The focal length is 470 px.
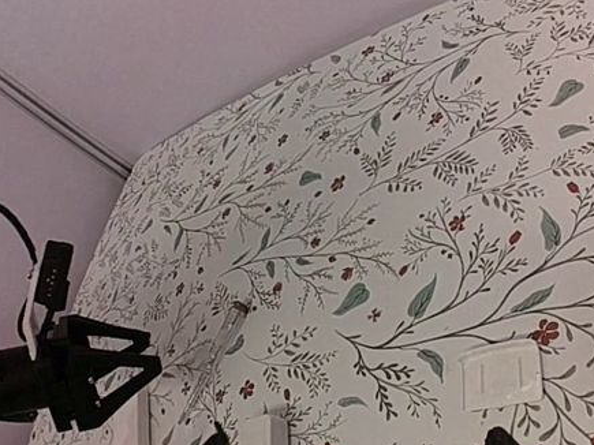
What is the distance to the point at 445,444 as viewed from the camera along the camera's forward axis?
23.6cm

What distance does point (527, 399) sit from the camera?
21.6 cm

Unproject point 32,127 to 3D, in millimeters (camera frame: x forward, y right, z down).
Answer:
(849, -552, -191)

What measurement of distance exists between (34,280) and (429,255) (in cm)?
30.3

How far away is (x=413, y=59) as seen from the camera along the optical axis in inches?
17.62

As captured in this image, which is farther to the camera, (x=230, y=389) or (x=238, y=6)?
(x=238, y=6)

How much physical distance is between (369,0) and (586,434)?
50.4 cm

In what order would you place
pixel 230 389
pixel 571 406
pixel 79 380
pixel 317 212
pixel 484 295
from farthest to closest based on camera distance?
pixel 317 212, pixel 230 389, pixel 79 380, pixel 484 295, pixel 571 406

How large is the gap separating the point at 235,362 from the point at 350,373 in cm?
13.1

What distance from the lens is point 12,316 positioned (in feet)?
2.472

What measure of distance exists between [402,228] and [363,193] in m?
0.064

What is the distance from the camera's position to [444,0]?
19.06 inches

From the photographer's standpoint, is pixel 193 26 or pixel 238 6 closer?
pixel 238 6

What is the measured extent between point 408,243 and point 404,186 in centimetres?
5.5

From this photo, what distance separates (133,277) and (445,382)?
0.512 meters

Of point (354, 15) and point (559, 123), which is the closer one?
point (559, 123)

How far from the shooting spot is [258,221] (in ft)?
1.602

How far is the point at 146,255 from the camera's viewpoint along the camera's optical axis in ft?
2.139

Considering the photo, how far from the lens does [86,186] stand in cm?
92.4

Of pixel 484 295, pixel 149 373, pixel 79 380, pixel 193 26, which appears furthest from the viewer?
pixel 193 26

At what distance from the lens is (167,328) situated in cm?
51.4

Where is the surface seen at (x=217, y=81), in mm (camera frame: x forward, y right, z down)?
(702, -127, -220)

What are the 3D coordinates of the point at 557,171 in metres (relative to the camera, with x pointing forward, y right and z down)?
(0.272, 0.171, -0.034)
